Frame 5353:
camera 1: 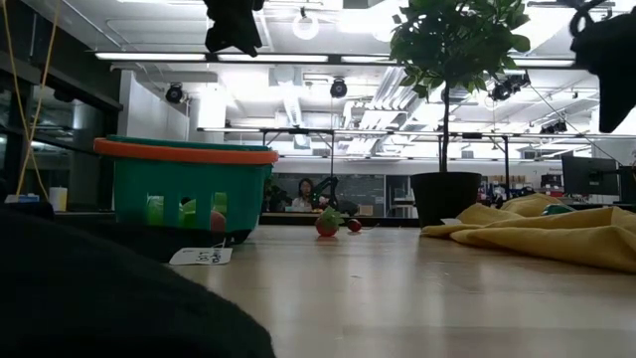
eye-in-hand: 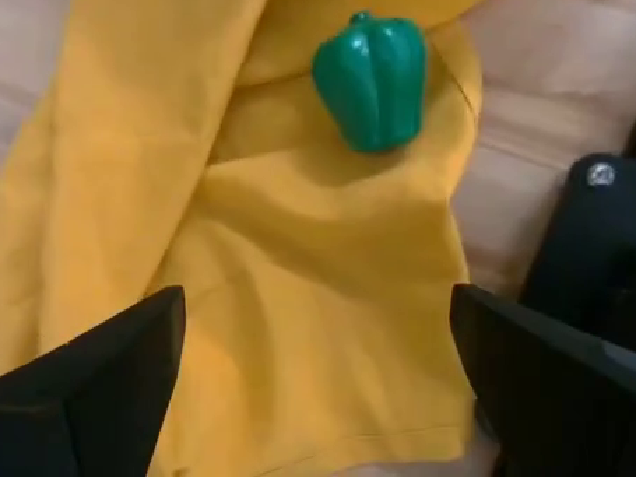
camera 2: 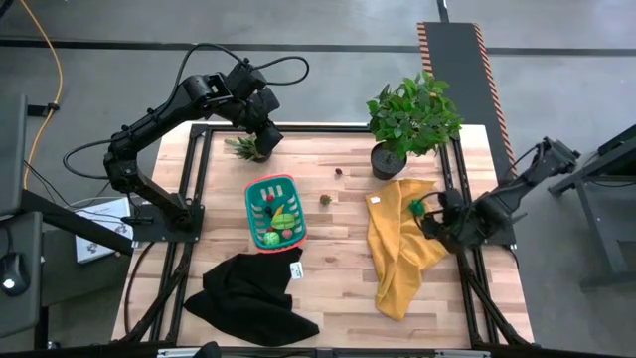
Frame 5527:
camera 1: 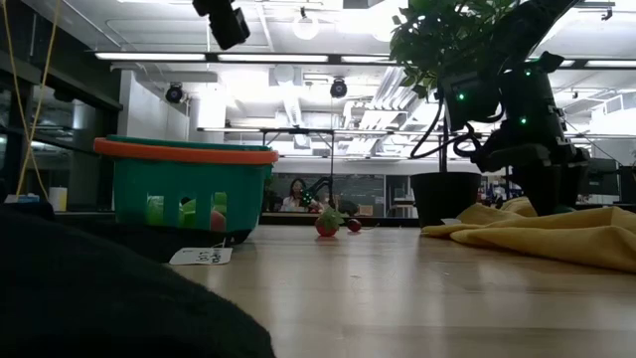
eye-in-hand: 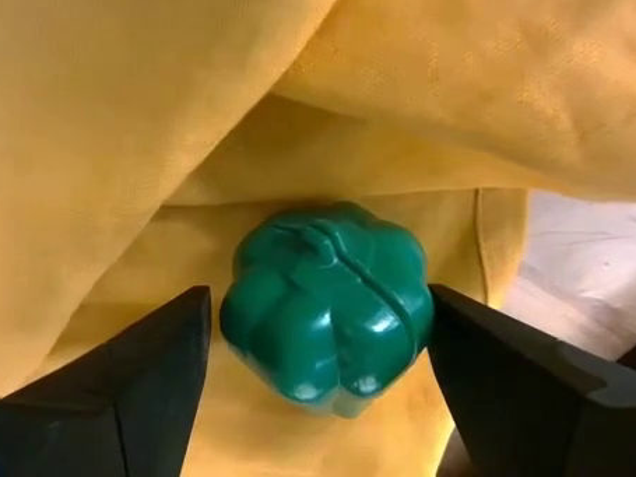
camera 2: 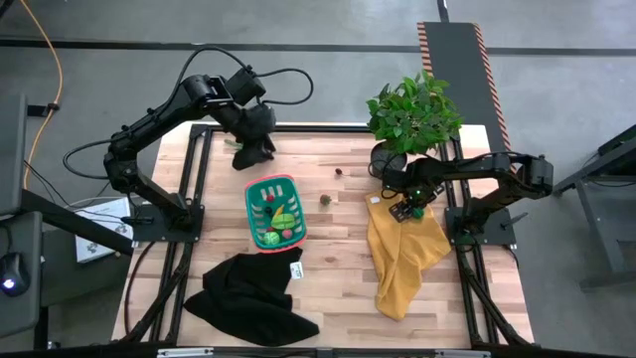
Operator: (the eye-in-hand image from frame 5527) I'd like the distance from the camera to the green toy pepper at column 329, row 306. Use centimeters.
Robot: Depth: 8.7 cm.
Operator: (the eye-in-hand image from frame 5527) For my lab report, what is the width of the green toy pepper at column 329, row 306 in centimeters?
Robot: Maybe 4.3 cm.
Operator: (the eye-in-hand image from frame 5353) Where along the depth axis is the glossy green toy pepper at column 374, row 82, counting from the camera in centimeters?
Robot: The camera is 18.3 cm from the glossy green toy pepper at column 374, row 82.
